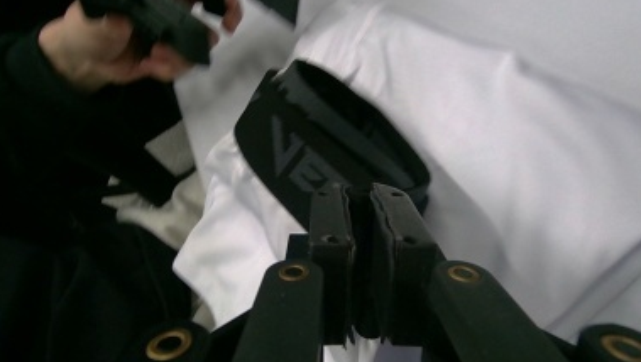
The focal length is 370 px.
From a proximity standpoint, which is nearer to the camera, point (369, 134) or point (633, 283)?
point (633, 283)

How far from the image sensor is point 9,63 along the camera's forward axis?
12.25 inches

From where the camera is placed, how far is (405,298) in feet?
0.248

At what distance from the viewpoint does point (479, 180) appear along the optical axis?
160 millimetres

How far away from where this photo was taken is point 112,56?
0.918ft

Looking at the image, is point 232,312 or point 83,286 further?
point 83,286

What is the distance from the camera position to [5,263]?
0.303m

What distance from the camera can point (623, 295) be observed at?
11.8cm

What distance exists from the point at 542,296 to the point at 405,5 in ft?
0.617

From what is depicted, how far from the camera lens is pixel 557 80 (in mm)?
160

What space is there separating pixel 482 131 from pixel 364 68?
0.071m

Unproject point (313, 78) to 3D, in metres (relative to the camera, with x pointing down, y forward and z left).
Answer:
(-0.051, 0.184, 0.003)

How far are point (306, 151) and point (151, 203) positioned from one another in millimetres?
495

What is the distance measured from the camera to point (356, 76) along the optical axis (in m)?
0.202

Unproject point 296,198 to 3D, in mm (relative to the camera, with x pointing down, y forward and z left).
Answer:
(8, 156, 10)

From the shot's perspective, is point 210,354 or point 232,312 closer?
point 210,354

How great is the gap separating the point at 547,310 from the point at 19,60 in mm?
405

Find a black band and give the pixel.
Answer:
(325, 144)
